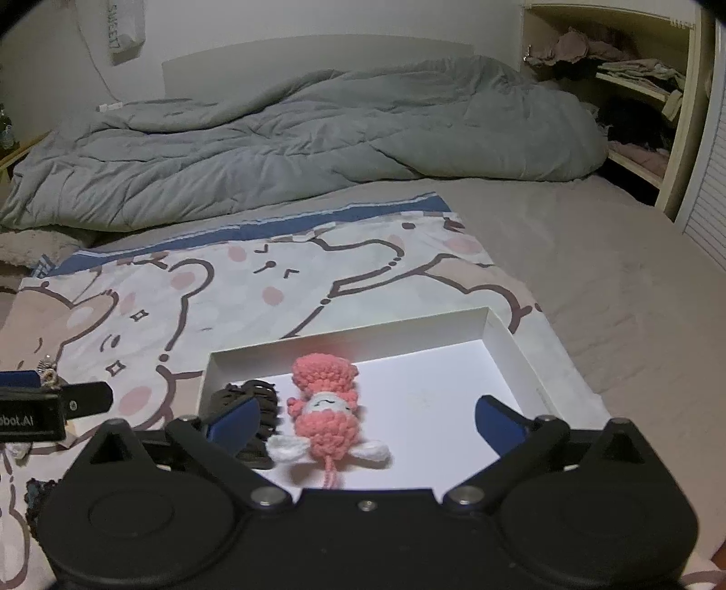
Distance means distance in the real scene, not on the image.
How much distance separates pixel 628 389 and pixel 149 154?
111.6 centimetres

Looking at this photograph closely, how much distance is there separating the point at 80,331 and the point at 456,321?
579 mm

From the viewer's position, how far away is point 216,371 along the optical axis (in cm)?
33.4

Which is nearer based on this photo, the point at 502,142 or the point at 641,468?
the point at 641,468

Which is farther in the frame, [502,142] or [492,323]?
[502,142]

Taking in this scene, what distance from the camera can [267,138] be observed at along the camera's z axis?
2.595 feet

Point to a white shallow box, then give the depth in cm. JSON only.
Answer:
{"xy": [505, 354], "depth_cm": 34.7}

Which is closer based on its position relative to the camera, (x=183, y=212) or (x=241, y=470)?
(x=241, y=470)

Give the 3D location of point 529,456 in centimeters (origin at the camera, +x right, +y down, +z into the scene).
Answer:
(3.7, 3.2, 6.7)

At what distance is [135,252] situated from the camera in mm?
565

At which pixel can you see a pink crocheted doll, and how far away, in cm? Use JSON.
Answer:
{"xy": [325, 411], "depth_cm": 27.2}

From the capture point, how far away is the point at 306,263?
52.3 cm

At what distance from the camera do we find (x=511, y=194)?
2.402 ft

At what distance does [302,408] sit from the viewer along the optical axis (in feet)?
0.94

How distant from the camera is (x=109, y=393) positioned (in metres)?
0.16

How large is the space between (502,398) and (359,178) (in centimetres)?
60.8

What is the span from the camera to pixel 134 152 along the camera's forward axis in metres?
0.67

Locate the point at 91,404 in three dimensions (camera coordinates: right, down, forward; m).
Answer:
(-0.164, 0.052, 0.143)

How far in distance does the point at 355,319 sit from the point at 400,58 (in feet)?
3.59
